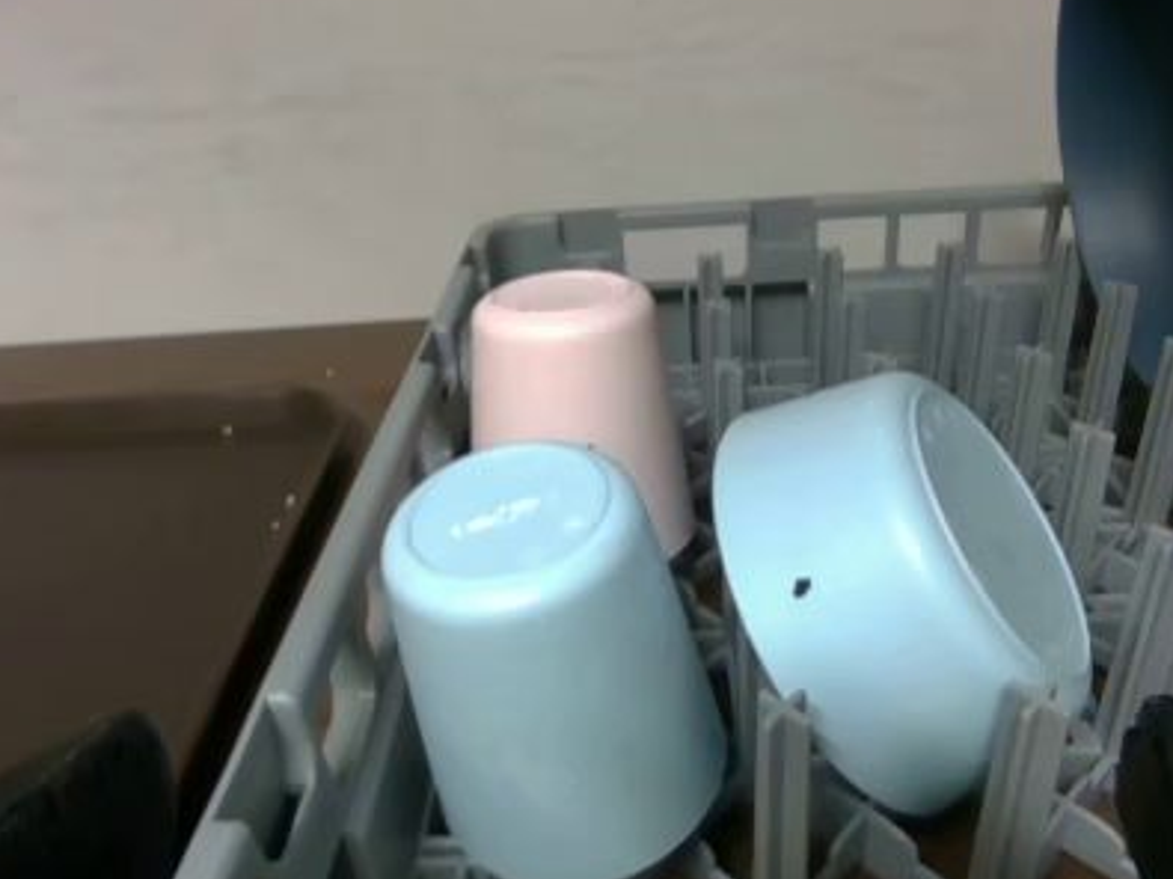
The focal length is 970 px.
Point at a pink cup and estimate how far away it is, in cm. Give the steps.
Position in the image: (565, 340)
Opposite edges: (474, 436), (668, 404)
Size in the image = √((668 - 474)² + (436 - 404)²) = 197 px
Actual size ≈ 6.0 cm
Distance from the camera = focal length × actual size / size in the image = 970 × 6.0 / 197 = 29.5 cm
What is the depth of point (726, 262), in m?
0.485
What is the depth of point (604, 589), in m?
0.190
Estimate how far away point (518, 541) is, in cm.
19.4
